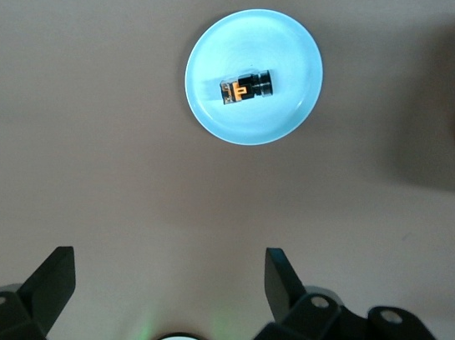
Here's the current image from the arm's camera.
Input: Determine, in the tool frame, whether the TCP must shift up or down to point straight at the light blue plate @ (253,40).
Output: It's up in the gripper's frame.
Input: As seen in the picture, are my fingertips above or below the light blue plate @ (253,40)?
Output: The fingertips appear below the light blue plate @ (253,40) in the picture.
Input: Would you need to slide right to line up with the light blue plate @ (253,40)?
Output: Yes
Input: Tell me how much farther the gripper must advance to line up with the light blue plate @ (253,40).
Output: It's 28.6 cm.
